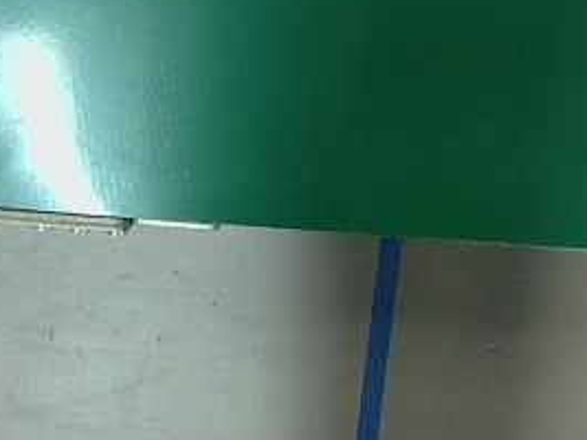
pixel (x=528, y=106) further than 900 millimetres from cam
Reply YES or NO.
NO
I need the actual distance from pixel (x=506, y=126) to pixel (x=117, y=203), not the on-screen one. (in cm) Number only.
14.9
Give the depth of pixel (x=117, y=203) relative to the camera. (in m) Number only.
0.386
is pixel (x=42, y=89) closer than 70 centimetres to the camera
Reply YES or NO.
YES
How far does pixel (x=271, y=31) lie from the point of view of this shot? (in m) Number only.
0.371
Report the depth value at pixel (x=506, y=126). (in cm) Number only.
37.9
